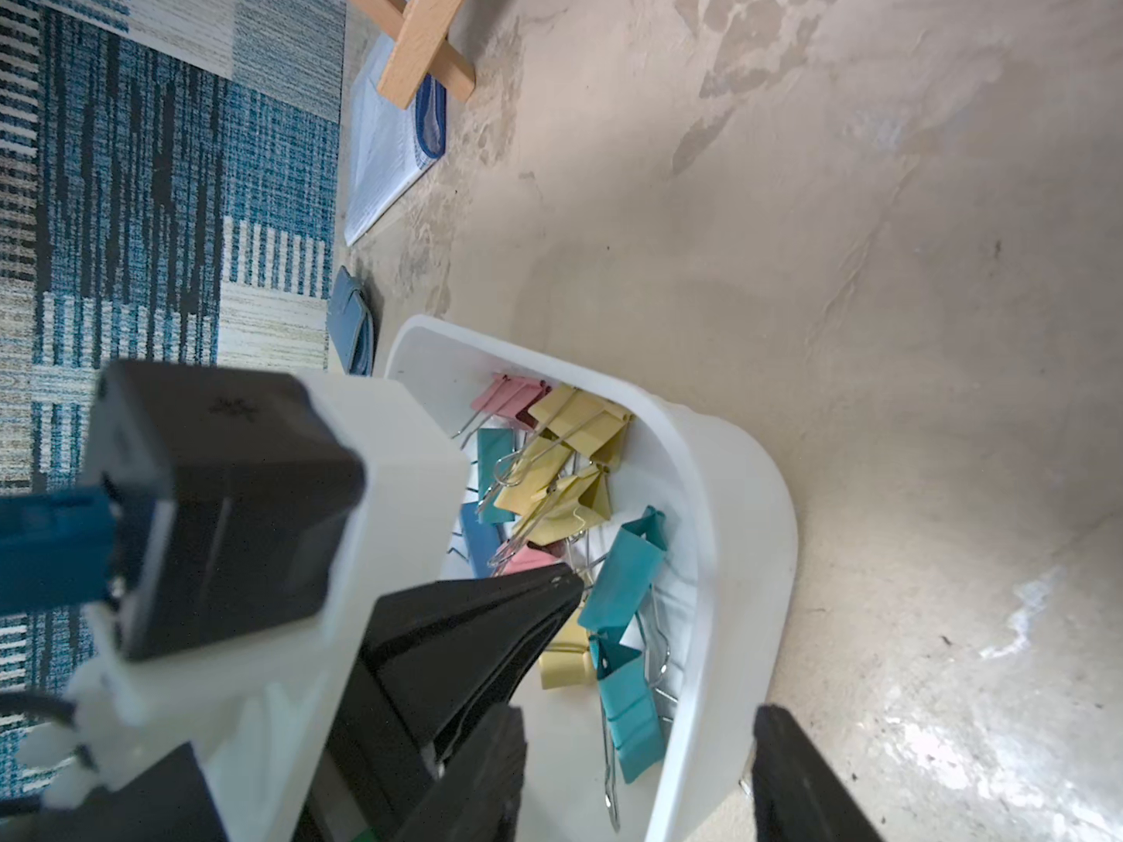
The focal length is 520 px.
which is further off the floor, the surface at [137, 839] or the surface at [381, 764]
The surface at [137, 839]

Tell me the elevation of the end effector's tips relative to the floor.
3.9 inches

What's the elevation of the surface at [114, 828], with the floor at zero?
6.6 inches

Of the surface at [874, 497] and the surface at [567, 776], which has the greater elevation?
The surface at [567, 776]

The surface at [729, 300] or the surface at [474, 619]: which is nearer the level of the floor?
The surface at [729, 300]

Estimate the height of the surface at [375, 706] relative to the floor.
5.0 inches

